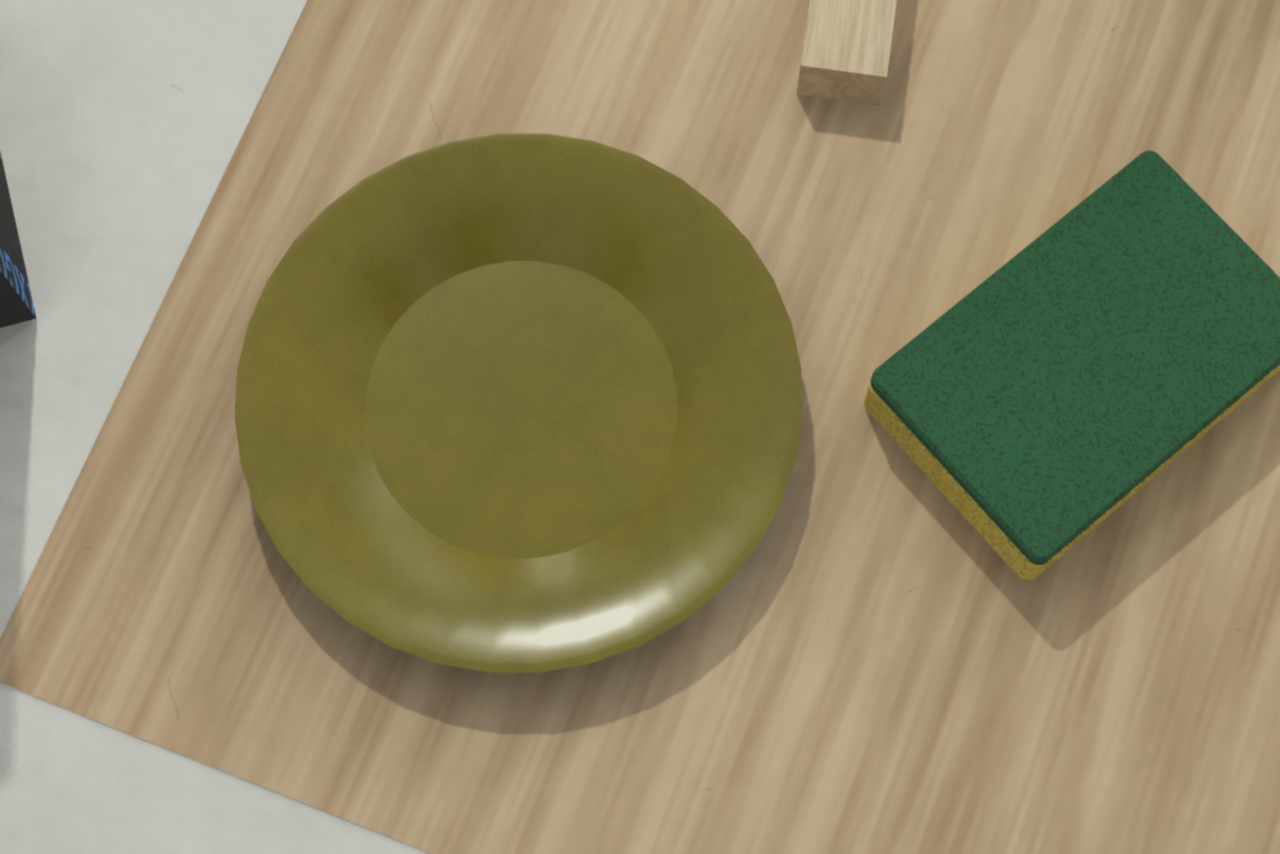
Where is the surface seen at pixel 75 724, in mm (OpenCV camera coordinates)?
(-154, 81, 611)

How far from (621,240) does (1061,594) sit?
159 mm

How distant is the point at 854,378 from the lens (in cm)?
63.9

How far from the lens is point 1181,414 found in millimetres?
610

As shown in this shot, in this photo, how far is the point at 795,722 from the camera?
2.002ft

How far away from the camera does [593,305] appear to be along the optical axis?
64.2 cm

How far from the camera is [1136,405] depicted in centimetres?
61.1

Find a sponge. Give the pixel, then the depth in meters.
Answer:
[1084,364], 0.614 meters

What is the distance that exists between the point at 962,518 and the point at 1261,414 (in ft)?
0.300

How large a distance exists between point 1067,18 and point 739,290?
13.7cm

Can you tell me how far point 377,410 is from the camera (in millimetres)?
632

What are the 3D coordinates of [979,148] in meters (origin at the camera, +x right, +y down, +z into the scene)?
(0.100, -0.082, 0.661)

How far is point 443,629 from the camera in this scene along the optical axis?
60.3 cm

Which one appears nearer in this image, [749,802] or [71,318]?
[749,802]

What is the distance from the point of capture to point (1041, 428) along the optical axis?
1.998 ft

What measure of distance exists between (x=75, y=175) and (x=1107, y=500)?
0.311m

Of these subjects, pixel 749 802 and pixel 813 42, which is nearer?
pixel 749 802
